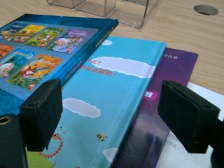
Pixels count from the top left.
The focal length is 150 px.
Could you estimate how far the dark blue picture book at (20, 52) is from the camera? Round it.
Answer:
approximately 7 in
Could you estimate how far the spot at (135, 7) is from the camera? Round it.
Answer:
approximately 14 in
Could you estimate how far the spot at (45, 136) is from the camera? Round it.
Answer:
approximately 3 in
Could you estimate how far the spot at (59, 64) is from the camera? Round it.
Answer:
approximately 6 in
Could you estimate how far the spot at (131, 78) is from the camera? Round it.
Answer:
approximately 6 in
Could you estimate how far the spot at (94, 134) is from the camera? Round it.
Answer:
approximately 4 in
